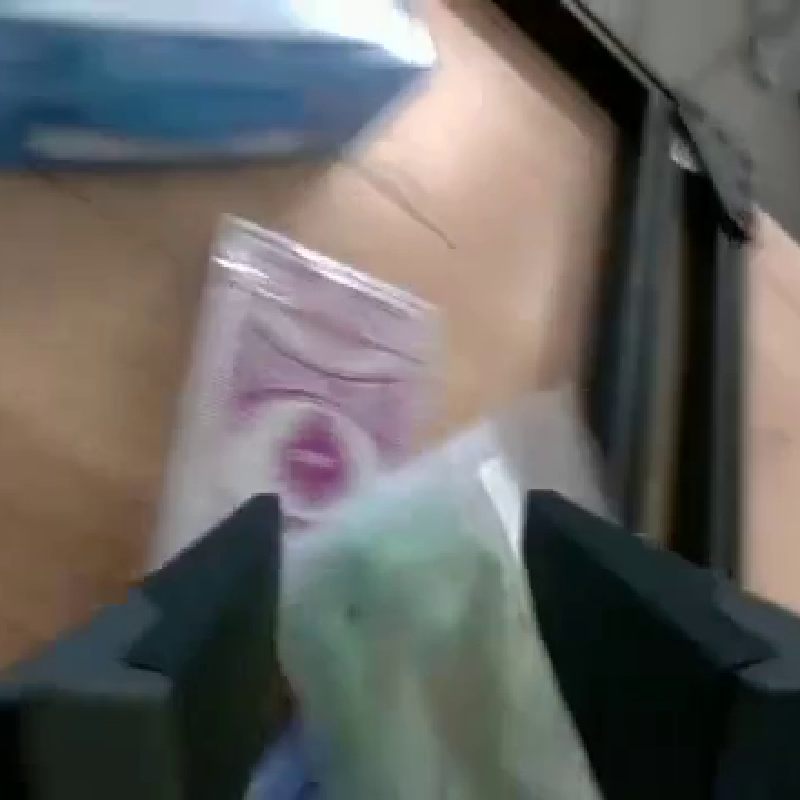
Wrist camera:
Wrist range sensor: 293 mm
Prompt: Moving forward 22 cm along where it's aimed, does the hand stay short of the pink-printed card packet at column 298, row 412? Reply YES or NO.
Response: NO

Prompt: On which side, left or right, of the fingers is the pink-printed card packet at column 298, row 412?
Response: Left

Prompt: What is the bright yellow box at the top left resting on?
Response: The box at the top left is blue, not yellow, and it's on a tan surface.

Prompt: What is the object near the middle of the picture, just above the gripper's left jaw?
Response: A shiny packet with pink printing

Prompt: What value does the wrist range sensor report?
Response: 293 mm

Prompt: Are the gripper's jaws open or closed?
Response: Open, with a gap between them

